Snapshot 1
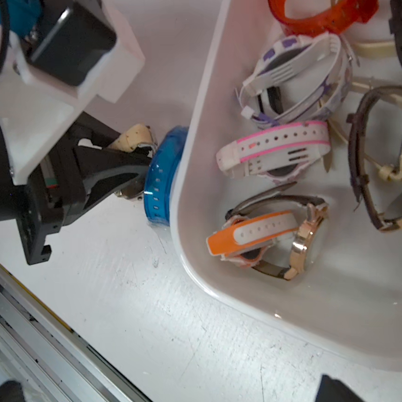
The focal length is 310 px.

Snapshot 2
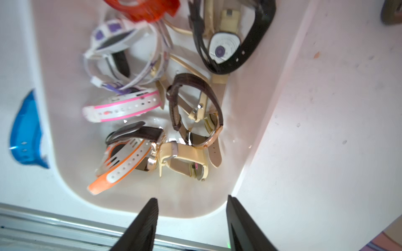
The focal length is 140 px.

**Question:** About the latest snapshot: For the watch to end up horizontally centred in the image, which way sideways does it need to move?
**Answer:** Right

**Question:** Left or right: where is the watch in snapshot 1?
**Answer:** Right

